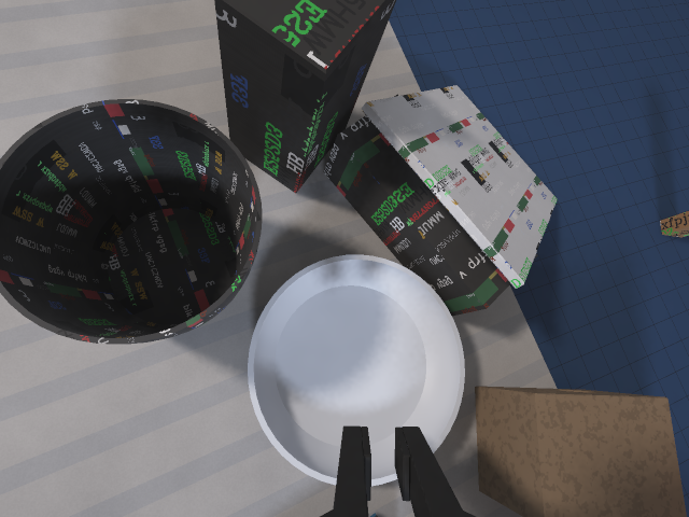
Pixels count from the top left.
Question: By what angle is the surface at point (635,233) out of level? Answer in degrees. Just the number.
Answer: 0

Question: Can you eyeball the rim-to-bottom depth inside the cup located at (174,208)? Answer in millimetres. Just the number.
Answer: 70

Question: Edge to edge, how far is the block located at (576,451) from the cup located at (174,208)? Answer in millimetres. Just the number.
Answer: 125

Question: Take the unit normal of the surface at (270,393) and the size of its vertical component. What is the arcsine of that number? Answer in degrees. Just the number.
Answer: 43

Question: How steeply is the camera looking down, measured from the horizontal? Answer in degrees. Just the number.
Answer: 71

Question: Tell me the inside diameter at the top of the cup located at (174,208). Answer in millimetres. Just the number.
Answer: 75

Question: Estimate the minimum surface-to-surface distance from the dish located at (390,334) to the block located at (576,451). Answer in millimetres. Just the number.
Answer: 17

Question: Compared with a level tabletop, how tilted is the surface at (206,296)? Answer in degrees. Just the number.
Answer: 0

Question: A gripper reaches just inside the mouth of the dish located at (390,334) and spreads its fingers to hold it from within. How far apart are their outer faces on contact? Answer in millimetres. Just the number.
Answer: 95

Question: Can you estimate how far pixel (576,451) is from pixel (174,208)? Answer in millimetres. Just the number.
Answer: 207

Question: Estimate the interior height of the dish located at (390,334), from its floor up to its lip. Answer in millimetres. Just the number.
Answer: 17

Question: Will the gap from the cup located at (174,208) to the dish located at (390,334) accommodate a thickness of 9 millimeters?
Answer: Yes.

